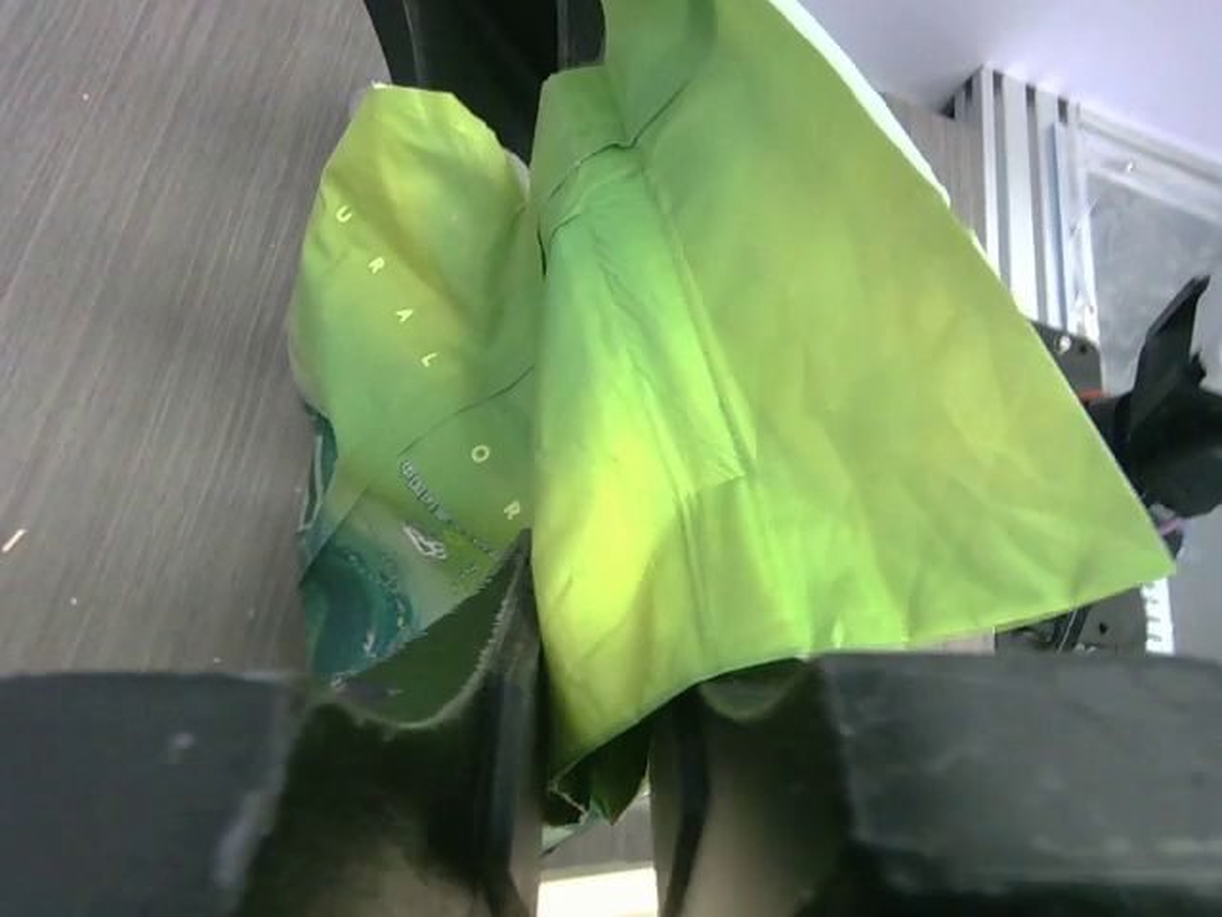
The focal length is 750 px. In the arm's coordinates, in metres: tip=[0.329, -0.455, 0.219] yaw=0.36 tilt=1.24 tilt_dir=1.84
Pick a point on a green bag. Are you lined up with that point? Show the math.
Green bag: at (778, 428)
Where the gripper would land, going straight down: (595, 554)
Gap right in the picture ≈ 0.012 m
Gap up in the picture ≈ 0.005 m
Picture right, in the arm's axes = (cos(yaw), sin(yaw)) = (cos(0.36), sin(0.36)) = (0.936, 0.352)
Picture up, in the arm's axes = (-sin(yaw), cos(yaw)) = (-0.352, 0.936)
Move = gap right · picture right + gap up · picture up = 0.012 · (0.936, 0.352) + 0.005 · (-0.352, 0.936) = (0.009, 0.009) m
Goal = tip + move = (0.329, -0.455) + (0.009, 0.009) = (0.338, -0.446) m
Length of the move = √(0.009² + 0.009²) = 0.013 m
Lined up (within 0.02 m)? 0.013 < 0.02, so yes
